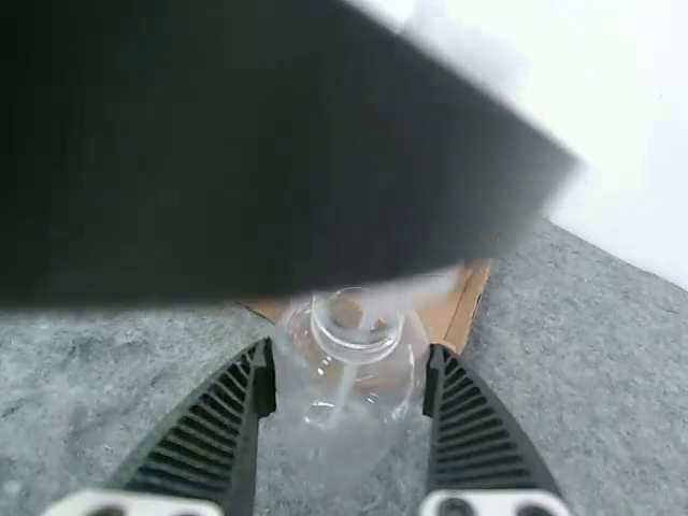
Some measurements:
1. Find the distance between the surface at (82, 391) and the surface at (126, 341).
Roughly 0.034m.
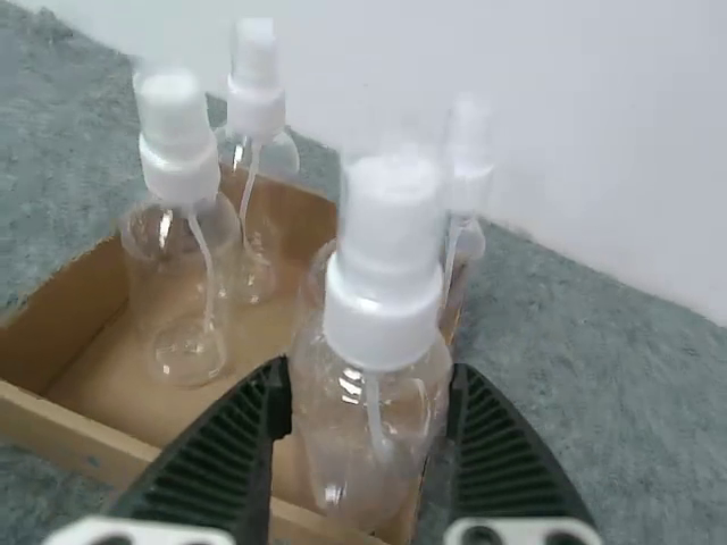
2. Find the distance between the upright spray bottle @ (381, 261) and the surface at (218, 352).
Roughly 0.184m.
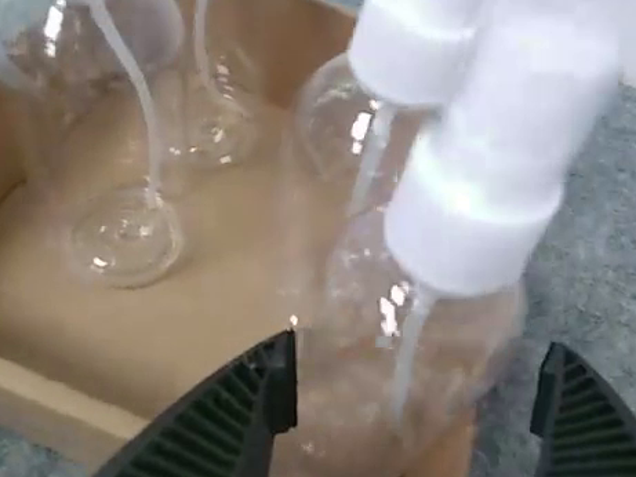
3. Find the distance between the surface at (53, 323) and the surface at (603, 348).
Roughly 0.186m.
